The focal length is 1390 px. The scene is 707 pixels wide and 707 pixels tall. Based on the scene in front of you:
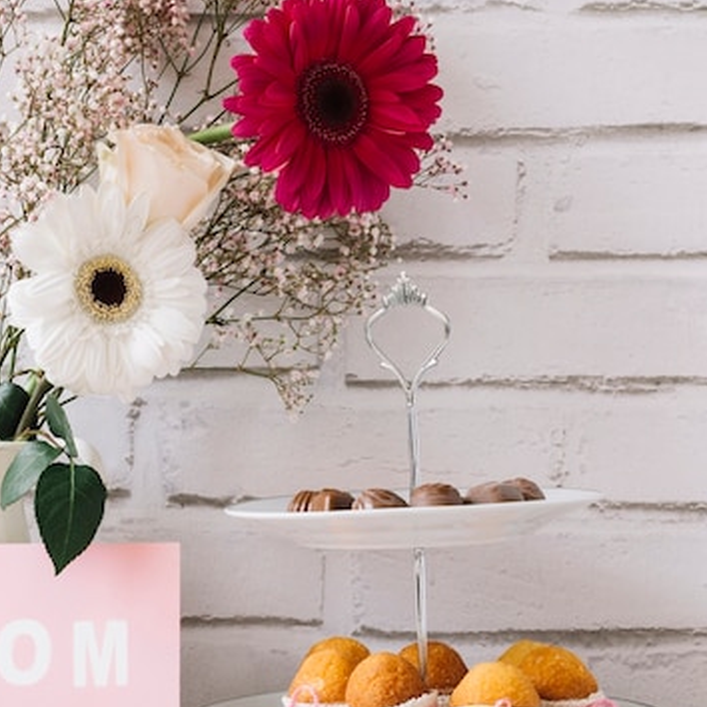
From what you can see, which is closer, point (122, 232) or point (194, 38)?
point (122, 232)

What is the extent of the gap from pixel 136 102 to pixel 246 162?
0.36ft

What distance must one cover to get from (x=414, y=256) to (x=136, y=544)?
361 millimetres

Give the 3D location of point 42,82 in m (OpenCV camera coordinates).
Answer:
(-0.23, -0.20, 1.00)

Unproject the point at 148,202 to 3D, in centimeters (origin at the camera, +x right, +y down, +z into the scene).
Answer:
(-14, -10, 95)

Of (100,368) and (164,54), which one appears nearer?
(100,368)

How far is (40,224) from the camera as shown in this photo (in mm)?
930

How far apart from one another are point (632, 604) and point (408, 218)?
0.38 meters

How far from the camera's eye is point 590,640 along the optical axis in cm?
119

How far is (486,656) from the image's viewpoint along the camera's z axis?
1180 millimetres

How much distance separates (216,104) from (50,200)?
259 millimetres

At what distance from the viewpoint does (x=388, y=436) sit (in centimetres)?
118

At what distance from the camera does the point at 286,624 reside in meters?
1.17

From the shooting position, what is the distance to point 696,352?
121cm

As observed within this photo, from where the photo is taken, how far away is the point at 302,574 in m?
1.18

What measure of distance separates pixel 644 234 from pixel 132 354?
490 mm

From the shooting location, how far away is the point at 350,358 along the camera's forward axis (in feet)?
3.87

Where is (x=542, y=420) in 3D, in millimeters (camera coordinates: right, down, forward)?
(160, 57, 1193)

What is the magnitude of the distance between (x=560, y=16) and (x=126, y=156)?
452mm

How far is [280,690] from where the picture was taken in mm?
1166

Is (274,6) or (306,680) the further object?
(274,6)
